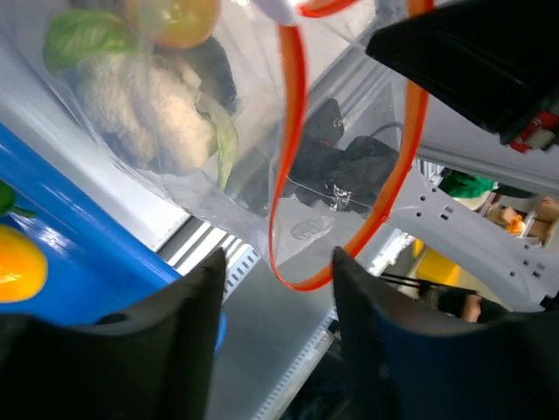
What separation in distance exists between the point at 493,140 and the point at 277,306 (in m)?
0.501

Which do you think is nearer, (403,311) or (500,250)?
(403,311)

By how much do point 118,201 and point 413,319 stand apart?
30.5cm

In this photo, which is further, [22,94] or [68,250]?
[68,250]

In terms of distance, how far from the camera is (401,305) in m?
0.081

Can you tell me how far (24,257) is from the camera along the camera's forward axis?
233 millimetres

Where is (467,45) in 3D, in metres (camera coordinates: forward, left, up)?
(0.157, -0.090, 0.076)

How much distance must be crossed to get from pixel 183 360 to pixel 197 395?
0.78 inches

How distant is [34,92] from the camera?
242 millimetres

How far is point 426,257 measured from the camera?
366.0 cm

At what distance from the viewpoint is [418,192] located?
0.363m

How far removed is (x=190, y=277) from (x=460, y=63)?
0.158 meters

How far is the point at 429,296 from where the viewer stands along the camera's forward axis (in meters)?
2.511

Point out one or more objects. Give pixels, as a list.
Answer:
- cauliflower [167,115]
- zipper [288,157]

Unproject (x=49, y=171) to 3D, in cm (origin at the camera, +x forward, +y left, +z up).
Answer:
(15.6, 10.5, 1.7)

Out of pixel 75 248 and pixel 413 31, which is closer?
pixel 413 31

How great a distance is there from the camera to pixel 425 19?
0.161 metres

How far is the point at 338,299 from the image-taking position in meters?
0.120
